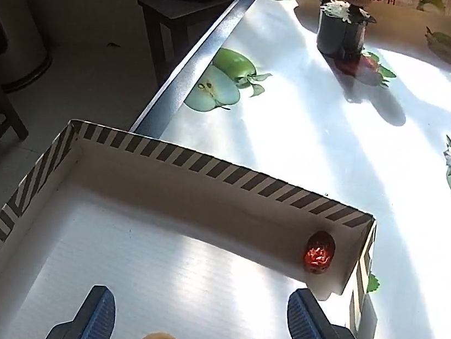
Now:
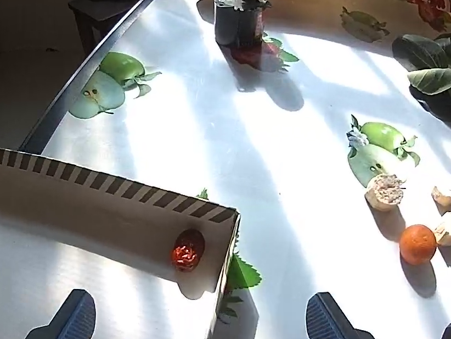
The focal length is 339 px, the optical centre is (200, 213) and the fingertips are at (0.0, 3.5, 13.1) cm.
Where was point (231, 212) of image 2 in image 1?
[367, 217]
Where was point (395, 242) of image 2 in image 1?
out of view
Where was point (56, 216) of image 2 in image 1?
[175, 206]
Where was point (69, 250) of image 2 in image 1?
[192, 243]
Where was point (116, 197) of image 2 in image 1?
[250, 193]
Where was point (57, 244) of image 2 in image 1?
[178, 236]
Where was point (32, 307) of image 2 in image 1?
[149, 301]
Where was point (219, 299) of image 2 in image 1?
[353, 302]
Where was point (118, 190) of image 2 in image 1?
[256, 187]
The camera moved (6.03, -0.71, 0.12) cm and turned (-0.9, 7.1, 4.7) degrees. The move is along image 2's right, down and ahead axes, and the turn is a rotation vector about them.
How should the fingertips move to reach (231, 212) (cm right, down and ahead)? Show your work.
Match in image 1: (367, 217)
Lens distortion: too large to triangulate
Estimated depth ≈ 20.2 cm
Right of the camera = (x - centre x) × depth / focal length = (231 - 200) × 20.2 / 339 = 1.8 cm
Down from the camera = (y - centre y) × depth / focal length = (212 - 213) × 20.2 / 339 = -0.1 cm
From the fingertips = (right, down, depth) - fingertips = (1.8, -0.1, 20.2) - (0.0, 3.5, 13.1) = (1.8, -3.6, 7.1) cm
Would closing now pinch that exact spot? no
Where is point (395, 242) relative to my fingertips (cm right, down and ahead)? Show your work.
Match in image 1: out of view, so can't triangulate
Estimated depth ≈ 23.4 cm
Right of the camera ≈ 15.4 cm
Down from the camera ≈ 2.2 cm
From the fingertips = (right, down, depth) - fingertips = (15.4, 2.2, 23.4) - (0.0, 3.5, 13.1) = (15.4, -1.3, 10.3) cm
Would closing now pinch that exact spot? no
